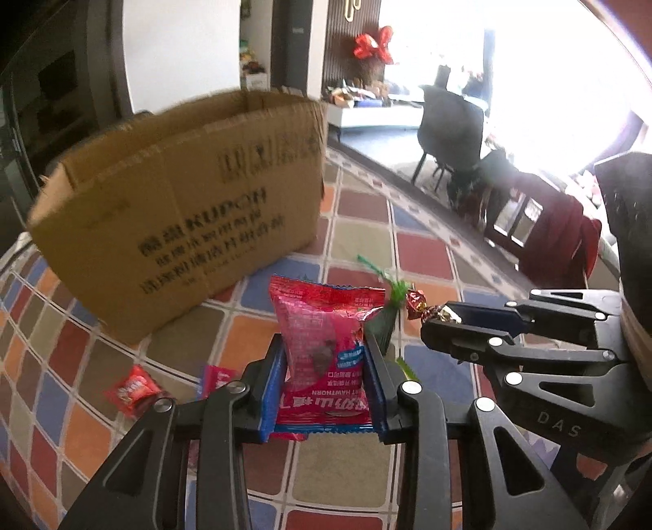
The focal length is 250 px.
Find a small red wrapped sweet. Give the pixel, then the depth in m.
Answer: column 131, row 390, 0.134 metres
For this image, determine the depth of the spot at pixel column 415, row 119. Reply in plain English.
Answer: The camera sees the spot at pixel column 415, row 119 at a depth of 2.456 metres.
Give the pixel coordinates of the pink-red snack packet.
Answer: column 322, row 355
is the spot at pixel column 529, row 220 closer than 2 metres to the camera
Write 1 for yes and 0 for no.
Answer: 1
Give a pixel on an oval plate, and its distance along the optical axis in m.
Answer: There isn't an oval plate in this view.
